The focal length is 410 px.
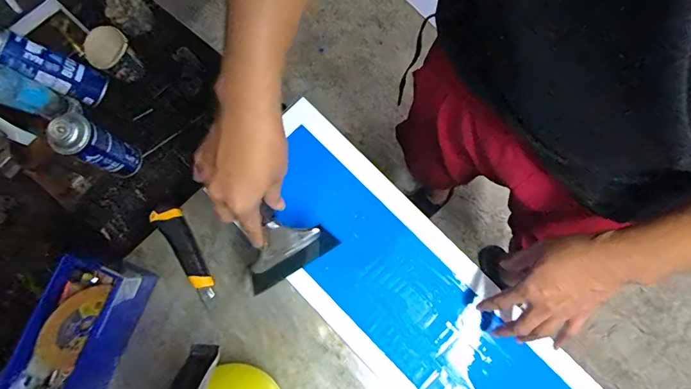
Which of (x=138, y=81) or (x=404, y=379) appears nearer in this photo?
(x=404, y=379)

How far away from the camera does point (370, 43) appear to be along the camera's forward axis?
1.449 metres

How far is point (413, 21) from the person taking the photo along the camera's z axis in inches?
56.72

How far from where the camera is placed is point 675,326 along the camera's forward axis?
50.37 inches

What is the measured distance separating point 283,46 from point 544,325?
1.362ft

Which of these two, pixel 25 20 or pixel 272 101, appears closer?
pixel 272 101

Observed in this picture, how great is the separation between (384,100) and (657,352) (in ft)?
3.802

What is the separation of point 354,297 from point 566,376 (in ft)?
1.749

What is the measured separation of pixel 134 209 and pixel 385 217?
1.649 feet

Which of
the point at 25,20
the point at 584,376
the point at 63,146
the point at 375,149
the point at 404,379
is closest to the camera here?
the point at 404,379

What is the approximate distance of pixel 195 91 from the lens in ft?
2.729

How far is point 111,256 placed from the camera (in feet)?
2.509

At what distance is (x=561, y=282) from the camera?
43.3cm

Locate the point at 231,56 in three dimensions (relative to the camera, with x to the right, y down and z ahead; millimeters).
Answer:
(-95, -114, 344)

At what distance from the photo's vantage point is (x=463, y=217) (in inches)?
53.82

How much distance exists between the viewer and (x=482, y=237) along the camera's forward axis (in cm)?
133.2

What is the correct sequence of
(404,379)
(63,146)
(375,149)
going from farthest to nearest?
(375,149), (63,146), (404,379)

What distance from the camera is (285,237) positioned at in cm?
48.5

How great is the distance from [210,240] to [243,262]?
0.195 ft

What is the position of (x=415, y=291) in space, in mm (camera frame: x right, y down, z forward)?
(96, 134, 572)

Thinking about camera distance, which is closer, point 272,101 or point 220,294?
point 272,101

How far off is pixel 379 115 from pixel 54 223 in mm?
1129

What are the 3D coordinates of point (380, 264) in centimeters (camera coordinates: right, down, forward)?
(4.9, 9.8, 58.2)
